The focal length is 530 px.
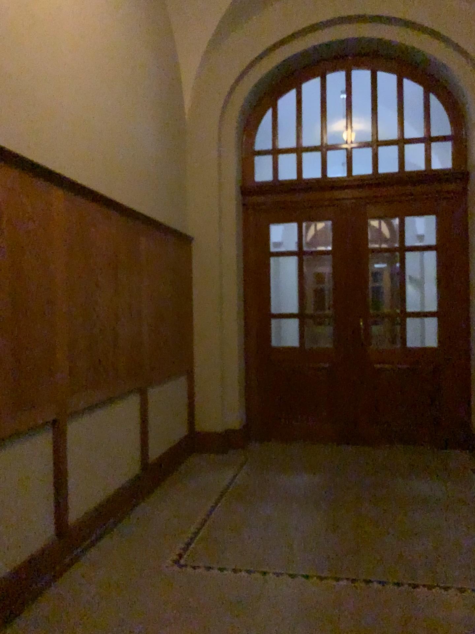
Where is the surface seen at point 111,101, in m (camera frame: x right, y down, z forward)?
(-0.90, -1.50, 3.83)

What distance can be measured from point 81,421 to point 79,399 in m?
0.16

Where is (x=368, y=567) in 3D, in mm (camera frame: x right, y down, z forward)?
(746, 1450, 3000)

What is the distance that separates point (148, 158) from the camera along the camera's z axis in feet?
15.1

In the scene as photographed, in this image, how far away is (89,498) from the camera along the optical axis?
337cm

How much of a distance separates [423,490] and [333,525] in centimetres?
106

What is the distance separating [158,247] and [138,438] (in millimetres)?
1618

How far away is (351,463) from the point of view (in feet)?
16.4

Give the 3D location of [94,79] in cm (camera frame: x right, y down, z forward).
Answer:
(-95, -154, 355)

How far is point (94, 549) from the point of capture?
3.22 m

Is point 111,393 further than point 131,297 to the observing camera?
No

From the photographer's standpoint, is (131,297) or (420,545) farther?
(131,297)

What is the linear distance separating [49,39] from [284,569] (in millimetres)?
3265

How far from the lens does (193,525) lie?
3.58 m

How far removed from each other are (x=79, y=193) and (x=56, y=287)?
672 millimetres

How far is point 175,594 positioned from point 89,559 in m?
0.67

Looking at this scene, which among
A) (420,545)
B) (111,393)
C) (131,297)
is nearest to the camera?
(420,545)

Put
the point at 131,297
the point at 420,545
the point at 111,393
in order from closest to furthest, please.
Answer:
the point at 420,545 < the point at 111,393 < the point at 131,297

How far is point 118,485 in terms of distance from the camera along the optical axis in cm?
381

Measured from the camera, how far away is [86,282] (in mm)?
3338

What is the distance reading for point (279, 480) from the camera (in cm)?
449

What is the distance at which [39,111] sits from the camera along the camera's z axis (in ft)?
9.53
